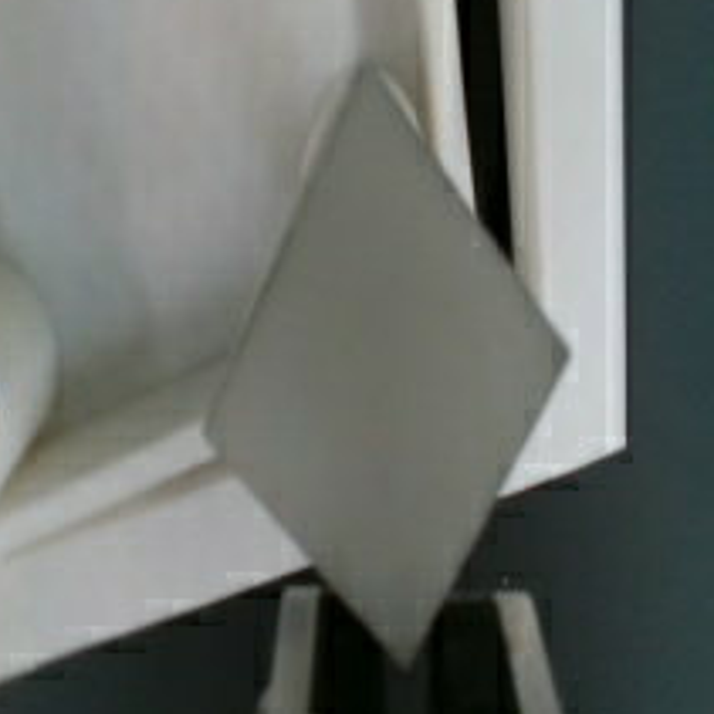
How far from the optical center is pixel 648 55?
14.7cm

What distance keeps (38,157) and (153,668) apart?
0.10m

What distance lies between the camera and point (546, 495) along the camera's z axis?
177 mm

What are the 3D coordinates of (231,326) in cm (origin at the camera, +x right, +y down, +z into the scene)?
(-3.8, -0.5, 16.2)

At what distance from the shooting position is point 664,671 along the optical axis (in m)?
0.19

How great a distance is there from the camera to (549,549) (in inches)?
7.15

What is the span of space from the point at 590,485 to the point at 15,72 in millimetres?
185

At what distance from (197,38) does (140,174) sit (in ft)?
0.09

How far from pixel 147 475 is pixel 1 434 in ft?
0.12

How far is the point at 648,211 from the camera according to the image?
0.513 feet

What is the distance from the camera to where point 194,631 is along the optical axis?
0.19 metres

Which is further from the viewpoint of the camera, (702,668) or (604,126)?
(702,668)

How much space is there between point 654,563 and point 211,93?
0.549 feet

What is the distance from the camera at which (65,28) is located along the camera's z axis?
14.5 cm

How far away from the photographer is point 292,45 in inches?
5.72

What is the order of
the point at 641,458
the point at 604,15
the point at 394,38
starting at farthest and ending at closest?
the point at 641,458
the point at 394,38
the point at 604,15

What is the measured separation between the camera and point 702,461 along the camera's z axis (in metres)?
0.17

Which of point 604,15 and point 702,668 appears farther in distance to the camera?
point 702,668

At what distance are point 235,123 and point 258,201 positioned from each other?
0.044 feet

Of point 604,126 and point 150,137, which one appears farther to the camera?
point 150,137

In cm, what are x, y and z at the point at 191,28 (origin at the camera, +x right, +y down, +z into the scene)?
(-4.4, -5.0, 14.4)

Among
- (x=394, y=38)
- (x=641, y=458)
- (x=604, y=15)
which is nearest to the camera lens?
(x=604, y=15)

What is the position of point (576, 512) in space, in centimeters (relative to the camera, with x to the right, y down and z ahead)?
(7.4, 2.9, 17.9)
